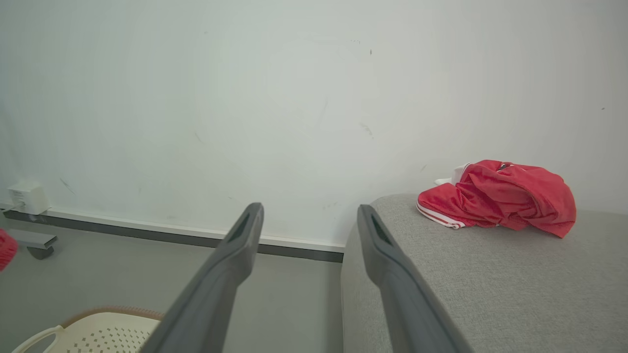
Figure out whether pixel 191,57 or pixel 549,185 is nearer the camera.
It's pixel 549,185.
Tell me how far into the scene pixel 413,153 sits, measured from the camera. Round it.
59 centimetres from the camera.
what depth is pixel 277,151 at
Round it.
About 62 centimetres from the camera.
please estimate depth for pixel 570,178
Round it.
It's 58 centimetres away.
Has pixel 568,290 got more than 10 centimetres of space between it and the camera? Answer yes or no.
yes
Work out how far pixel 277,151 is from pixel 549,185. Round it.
Somewhere around 52 centimetres.
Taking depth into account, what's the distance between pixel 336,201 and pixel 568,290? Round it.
Straight line: 49 centimetres.
